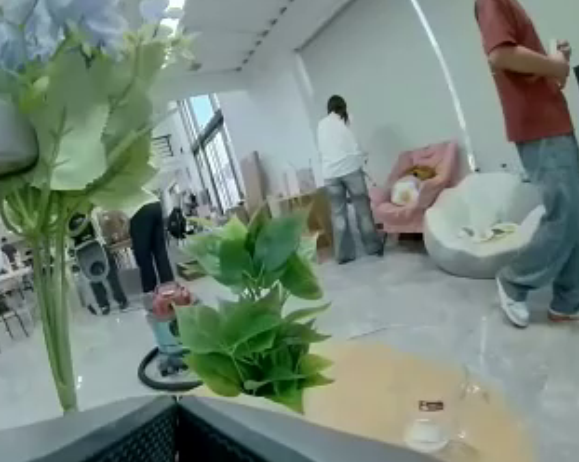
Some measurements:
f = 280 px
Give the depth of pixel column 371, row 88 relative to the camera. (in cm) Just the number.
305.8
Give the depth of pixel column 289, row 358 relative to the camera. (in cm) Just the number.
32.7
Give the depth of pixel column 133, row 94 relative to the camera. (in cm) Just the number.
11.1
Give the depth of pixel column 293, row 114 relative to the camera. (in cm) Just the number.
388.6
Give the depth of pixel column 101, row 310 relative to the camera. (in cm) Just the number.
250.8
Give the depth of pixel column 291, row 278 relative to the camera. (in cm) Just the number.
30.6
